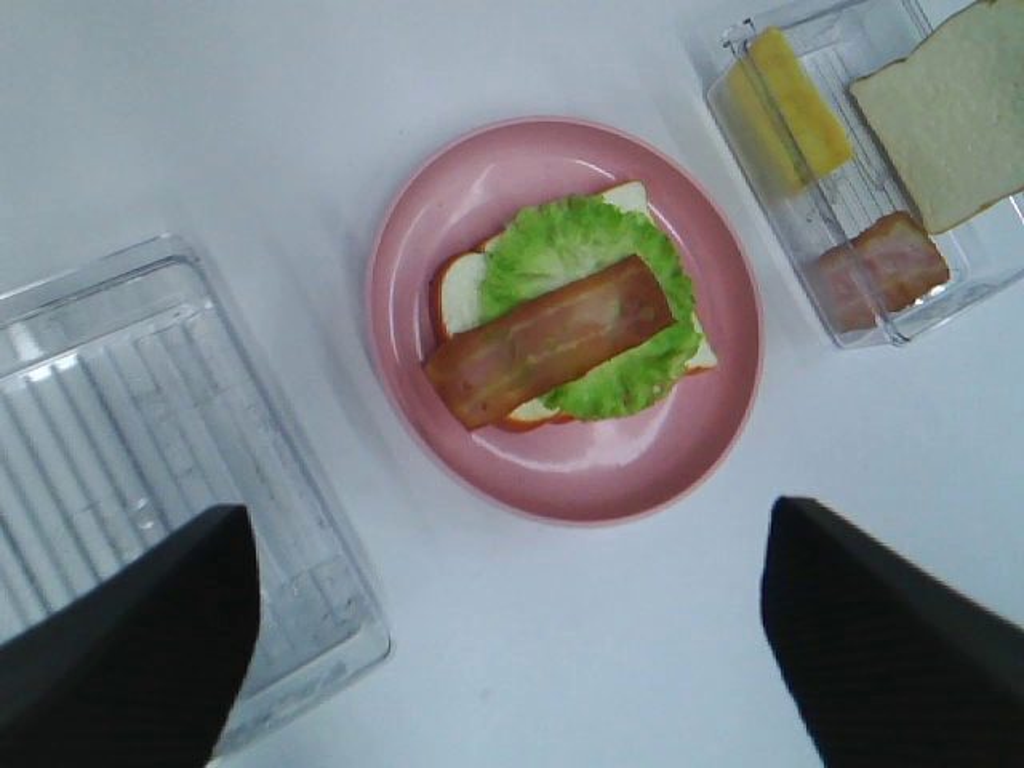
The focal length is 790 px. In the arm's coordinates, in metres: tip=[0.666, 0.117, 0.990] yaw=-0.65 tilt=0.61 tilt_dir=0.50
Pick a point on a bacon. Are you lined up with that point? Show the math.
Bacon: pixel (496, 367)
Where the gripper would land if lowered vertically: (340, 518)
Offset right in the image ≈ 0.064 m
Offset up in the image ≈ 0.070 m
Image right, in the arm's axes = (cos(yaw), sin(yaw)) = (cos(-0.65), sin(-0.65)) = (0.796, -0.605)
Image up, in the arm's axes = (-sin(yaw), cos(yaw)) = (0.605, 0.796)
Move = offset right × image right + offset up × image up = 0.064 × (0.796, -0.605) + 0.070 × (0.605, 0.796) = (0.093, 0.017) m
Target = tip + move = (0.666, 0.117) + (0.093, 0.017) = (0.759, 0.134) m
Distance to move = √(0.093² + 0.017²) = 0.095 m
Lined up (within 0.02 m)? 0.095 ≥ 0.02, so no
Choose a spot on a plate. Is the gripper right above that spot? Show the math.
Plate: pixel (620, 468)
Where the gripper would land if lowered vertically: (340, 518)
Offset right in the image ≈ 0.138 m
Offset up in the image ≈ 0.026 m
Image right, in the arm's axes = (cos(yaw), sin(yaw)) = (cos(-0.65), sin(-0.65)) = (0.796, -0.605)
Image up, in the arm's axes = (-sin(yaw), cos(yaw)) = (0.605, 0.796)
Move = offset right × image right + offset up × image up = 0.138 × (0.796, -0.605) + 0.026 × (0.605, 0.796) = (0.126, -0.063) m
Target = tip + move = (0.666, 0.117) + (0.126, -0.063) = (0.792, 0.054) m
Distance to move = √(0.126² + (-0.063)²) = 0.141 m
Lined up (within 0.02 m)? 0.141 ≥ 0.02, so no
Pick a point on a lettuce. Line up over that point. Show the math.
Lettuce: pixel (560, 240)
Where the gripper would land if lowered vertically: (340, 518)
Offset right in the image ≈ 0.099 m
Offset up in the image ≈ 0.138 m
Image right, in the arm's axes = (cos(yaw), sin(yaw)) = (cos(-0.65), sin(-0.65)) = (0.796, -0.605)
Image up, in the arm's axes = (-sin(yaw), cos(yaw)) = (0.605, 0.796)
Move = offset right × image right + offset up × image up = 0.099 × (0.796, -0.605) + 0.138 × (0.605, 0.796) = (0.162, 0.050) m
Target = tip + move = (0.666, 0.117) + (0.162, 0.050) = (0.828, 0.167) m
Distance to move = √(0.162² + 0.050²) = 0.170 m
Already lined up (within 0.02 m)? 0.170 ≥ 0.02, so no
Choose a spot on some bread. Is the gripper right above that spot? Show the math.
Bread: pixel (944, 111)
Where the gripper would land if lowered vertically: (340, 518)
Offset right in the image ≈ 0.323 m
Offset up in the image ≈ 0.232 m
Image right, in the arm's axes = (cos(yaw), sin(yaw)) = (cos(-0.65), sin(-0.65)) = (0.796, -0.605)
Image up, in the arm's axes = (-sin(yaw), cos(yaw)) = (0.605, 0.796)
Move = offset right × image right + offset up × image up = 0.323 × (0.796, -0.605) + 0.232 × (0.605, 0.796) = (0.397, -0.011) m
Target = tip + move = (0.666, 0.117) + (0.397, -0.011) = (1.063, 0.106) m
Distance to move = √(0.397² + (-0.011)²) = 0.397 m
Lined up (within 0.02 m)? 0.397 ≥ 0.02, so no
